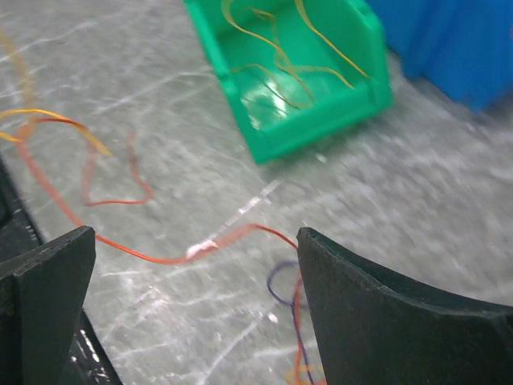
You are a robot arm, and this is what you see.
### The blue bin @ 454,46 is on the left or the right of the end effector?
(1) left
(2) right
2

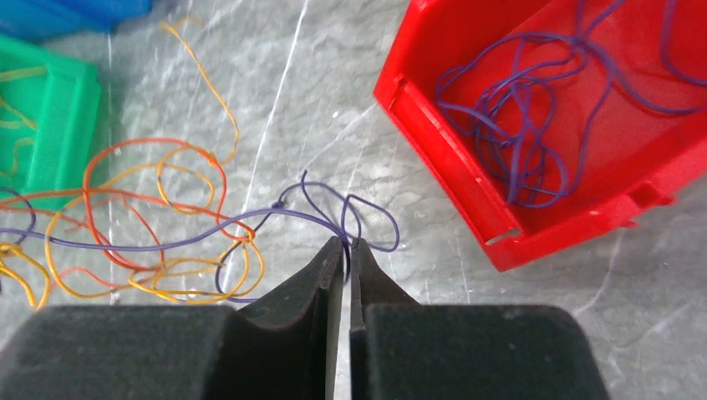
### The blue bin @ 35,20 is on the left or the right of the end effector?
(1) left
(2) right
1

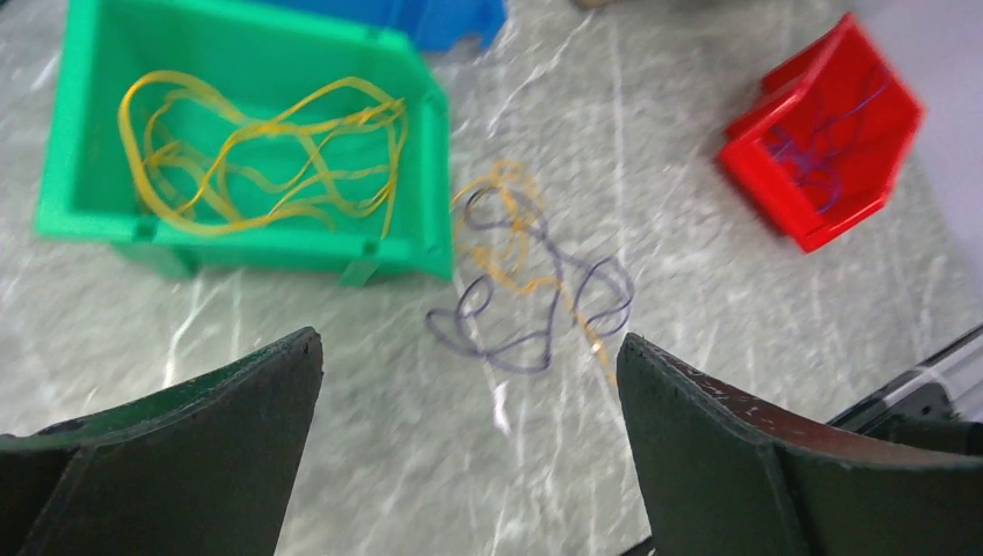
### The blue bin @ 438,22 is on the left or the right of the end effector?
(1) left
(2) right
1

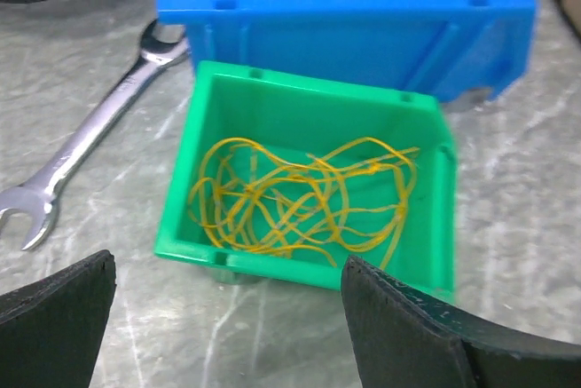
### The wrench @ 32,197 is on the left or the right of the end effector?
(1) right
(2) left
2

